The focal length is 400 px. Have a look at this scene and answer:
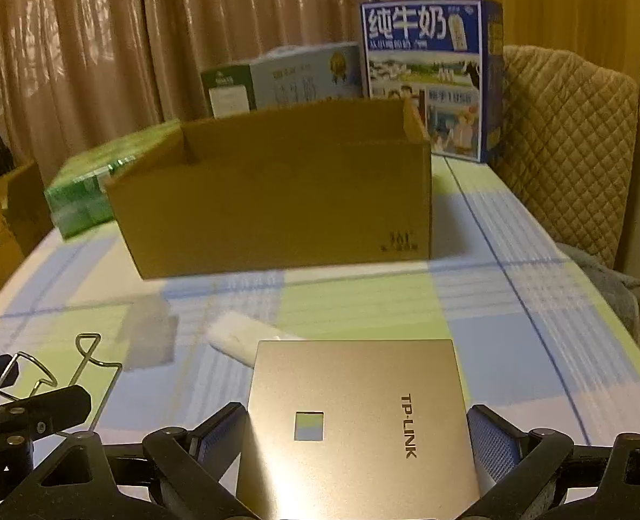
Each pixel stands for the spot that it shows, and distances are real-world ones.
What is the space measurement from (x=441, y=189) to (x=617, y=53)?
0.593 m

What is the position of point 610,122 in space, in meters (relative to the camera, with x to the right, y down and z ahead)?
(0.578, -0.308, 0.637)

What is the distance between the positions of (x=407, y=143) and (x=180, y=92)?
4.503ft

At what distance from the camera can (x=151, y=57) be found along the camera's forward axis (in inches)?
53.50

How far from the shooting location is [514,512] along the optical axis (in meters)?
0.052

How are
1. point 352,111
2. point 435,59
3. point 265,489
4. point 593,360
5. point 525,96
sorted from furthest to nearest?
1. point 525,96
2. point 435,59
3. point 352,111
4. point 593,360
5. point 265,489

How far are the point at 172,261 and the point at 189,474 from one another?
39.0cm

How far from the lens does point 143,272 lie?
0.446 meters

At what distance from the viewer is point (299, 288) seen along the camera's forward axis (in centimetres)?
39.4

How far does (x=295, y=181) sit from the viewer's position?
365mm

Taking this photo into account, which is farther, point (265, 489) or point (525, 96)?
point (525, 96)

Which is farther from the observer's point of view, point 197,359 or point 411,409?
point 197,359

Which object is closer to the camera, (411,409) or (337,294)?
(411,409)

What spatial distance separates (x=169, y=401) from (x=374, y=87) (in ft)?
1.989

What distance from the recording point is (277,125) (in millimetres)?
542

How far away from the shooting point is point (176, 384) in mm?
306

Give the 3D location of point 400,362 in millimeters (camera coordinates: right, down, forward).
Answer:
(30, 38, 145)

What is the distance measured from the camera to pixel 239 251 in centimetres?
41.6

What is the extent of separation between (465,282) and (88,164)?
638 millimetres

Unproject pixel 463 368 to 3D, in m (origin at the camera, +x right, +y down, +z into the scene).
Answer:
(0.106, 0.079, 0.278)

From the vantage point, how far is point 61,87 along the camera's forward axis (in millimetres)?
1386

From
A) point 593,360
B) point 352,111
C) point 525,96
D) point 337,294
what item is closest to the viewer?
point 593,360

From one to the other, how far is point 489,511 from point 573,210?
0.862 metres
